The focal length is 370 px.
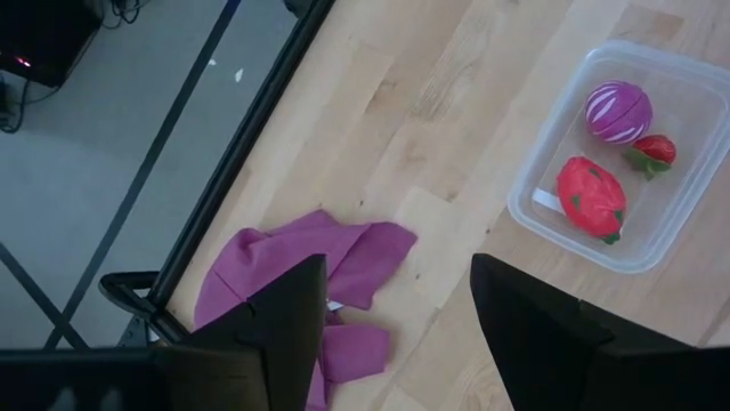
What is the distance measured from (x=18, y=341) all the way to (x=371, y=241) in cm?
238.0

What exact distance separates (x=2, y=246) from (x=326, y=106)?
249.2 centimetres

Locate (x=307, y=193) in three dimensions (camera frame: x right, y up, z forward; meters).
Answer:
(-0.072, 0.019, 0.440)

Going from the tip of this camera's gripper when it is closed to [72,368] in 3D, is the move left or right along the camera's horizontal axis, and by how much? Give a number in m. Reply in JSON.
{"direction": "left", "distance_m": 0.038}

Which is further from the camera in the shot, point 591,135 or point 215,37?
point 215,37

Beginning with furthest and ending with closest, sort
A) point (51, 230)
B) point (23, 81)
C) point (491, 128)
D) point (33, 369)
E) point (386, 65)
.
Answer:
point (23, 81), point (51, 230), point (386, 65), point (491, 128), point (33, 369)

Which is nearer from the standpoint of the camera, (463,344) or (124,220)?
(463,344)

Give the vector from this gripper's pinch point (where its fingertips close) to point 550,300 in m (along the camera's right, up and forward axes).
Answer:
(0.027, 0.001, -0.035)

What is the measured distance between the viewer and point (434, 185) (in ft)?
1.29

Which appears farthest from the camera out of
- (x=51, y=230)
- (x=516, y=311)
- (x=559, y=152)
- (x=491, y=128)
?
(x=51, y=230)

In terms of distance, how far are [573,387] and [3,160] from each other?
292.1 centimetres

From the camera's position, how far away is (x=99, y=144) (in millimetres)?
1823

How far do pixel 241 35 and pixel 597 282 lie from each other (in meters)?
1.68

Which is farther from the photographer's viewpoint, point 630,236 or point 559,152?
point 559,152

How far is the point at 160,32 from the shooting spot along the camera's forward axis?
1.76 meters

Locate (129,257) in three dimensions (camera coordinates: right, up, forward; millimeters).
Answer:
(-1083, -218, 1661)

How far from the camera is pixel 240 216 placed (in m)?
0.47

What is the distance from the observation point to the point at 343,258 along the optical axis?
0.39m

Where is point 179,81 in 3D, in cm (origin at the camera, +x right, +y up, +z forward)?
(-86.6, 58.7, 168.5)

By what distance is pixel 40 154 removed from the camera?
1974 millimetres

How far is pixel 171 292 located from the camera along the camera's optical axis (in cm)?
48.7

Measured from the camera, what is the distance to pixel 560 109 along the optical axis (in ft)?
1.02

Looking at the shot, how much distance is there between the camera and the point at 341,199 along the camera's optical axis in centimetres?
42.5

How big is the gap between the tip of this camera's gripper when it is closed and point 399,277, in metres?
0.29

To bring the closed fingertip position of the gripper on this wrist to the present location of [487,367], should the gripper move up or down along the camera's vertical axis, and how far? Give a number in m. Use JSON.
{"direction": "down", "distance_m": 0.133}

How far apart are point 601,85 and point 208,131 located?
1.57 meters

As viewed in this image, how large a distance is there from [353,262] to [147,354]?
358 mm
